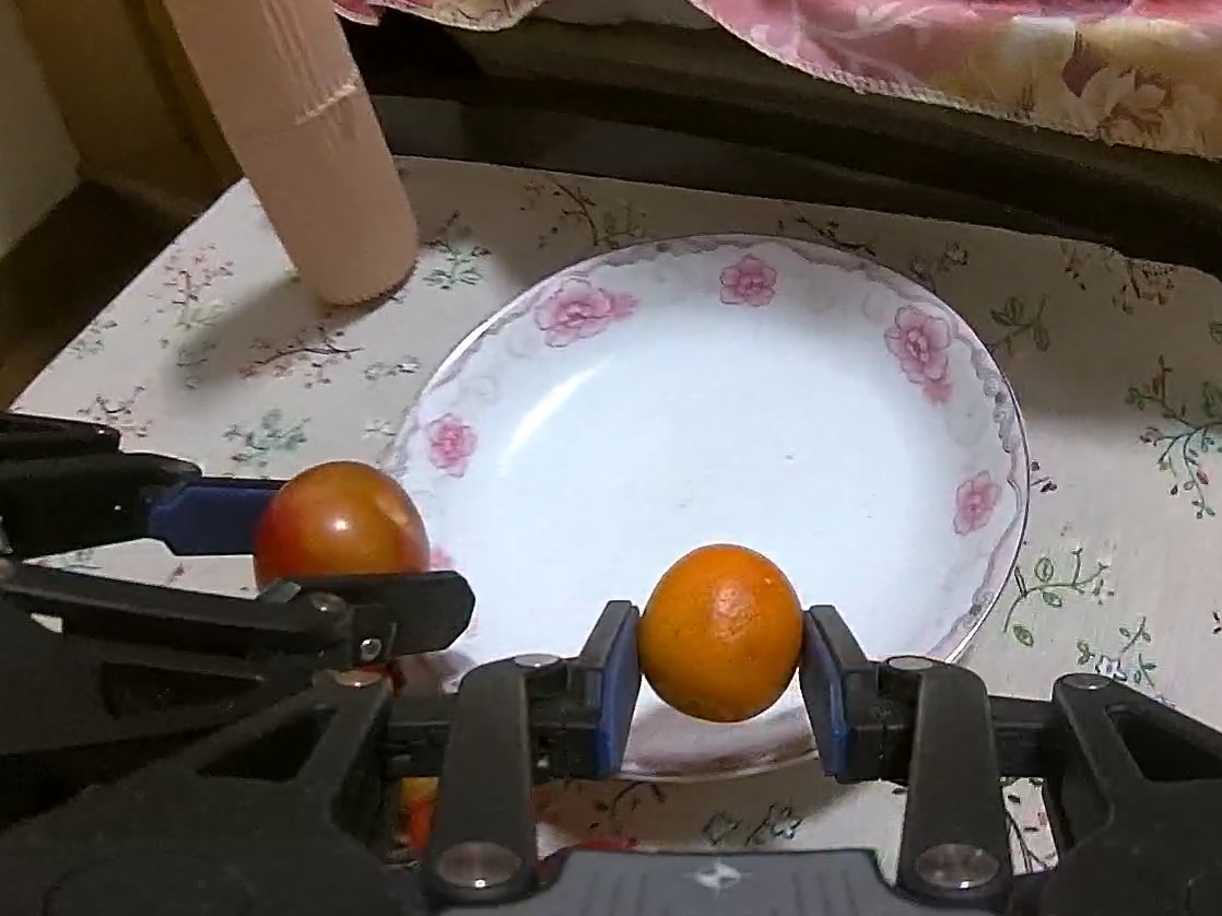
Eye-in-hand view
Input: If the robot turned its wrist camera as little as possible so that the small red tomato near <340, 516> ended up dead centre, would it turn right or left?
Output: Left.
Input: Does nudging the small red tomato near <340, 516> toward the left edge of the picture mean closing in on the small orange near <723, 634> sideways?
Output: No.
